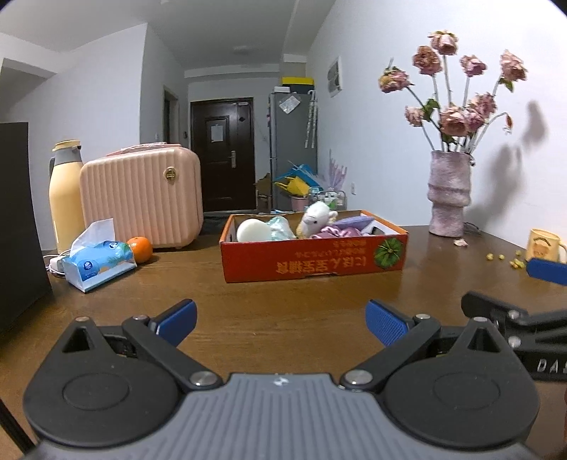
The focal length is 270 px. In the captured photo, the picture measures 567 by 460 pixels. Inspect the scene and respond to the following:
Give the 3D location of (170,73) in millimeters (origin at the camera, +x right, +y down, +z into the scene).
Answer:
(-1656, -2414, 3127)

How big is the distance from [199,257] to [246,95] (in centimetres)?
467.9

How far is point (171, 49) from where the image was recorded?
2.895 meters

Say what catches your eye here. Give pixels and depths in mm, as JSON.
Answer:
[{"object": "shallow red cardboard box", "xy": [314, 260], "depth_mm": 433}, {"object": "blue tissue pack", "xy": [99, 262], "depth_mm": 398}]

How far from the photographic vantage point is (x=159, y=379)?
0.055 meters

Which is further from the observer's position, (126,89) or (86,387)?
(126,89)

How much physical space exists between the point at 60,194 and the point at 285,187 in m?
2.537

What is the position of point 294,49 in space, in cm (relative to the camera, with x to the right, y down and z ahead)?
(17.8, -267.0, 309.7)

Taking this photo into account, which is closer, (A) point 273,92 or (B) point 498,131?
(B) point 498,131

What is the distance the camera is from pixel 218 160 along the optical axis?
4.710 metres

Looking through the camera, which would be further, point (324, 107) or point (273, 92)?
point (273, 92)

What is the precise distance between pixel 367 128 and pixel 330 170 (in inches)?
37.84

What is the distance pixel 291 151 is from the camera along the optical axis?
3.088 metres

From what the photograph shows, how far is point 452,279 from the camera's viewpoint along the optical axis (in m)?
0.408

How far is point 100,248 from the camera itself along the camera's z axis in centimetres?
42.8

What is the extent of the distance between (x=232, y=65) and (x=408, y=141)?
13.328 ft

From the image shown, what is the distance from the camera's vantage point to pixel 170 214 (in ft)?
1.840

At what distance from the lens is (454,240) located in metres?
0.624
